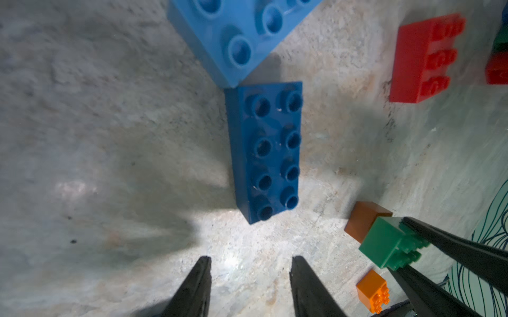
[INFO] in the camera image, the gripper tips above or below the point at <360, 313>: above
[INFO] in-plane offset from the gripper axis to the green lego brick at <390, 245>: 105 mm to the right, 24 mm down
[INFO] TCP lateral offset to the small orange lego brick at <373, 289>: 155 mm to the right
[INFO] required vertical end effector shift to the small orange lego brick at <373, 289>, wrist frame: 148 mm down
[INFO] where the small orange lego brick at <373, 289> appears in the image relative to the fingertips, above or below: below
